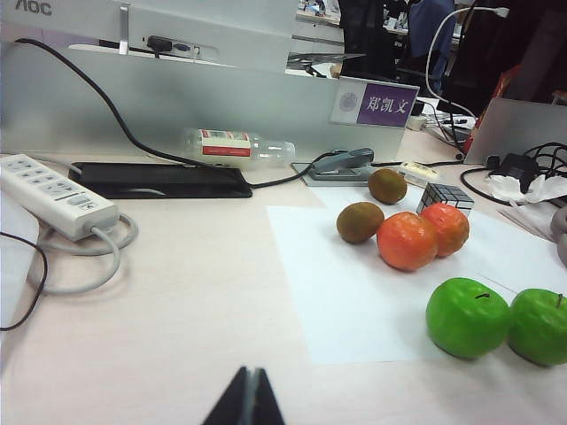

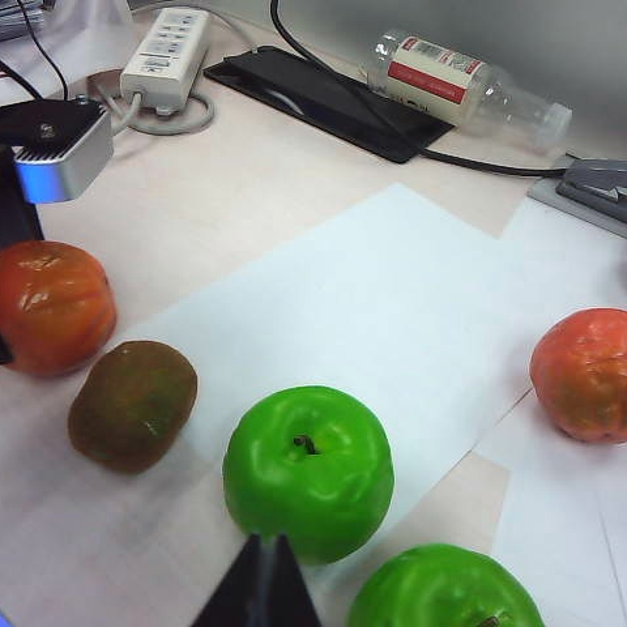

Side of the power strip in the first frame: left.
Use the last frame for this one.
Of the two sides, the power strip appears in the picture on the left.
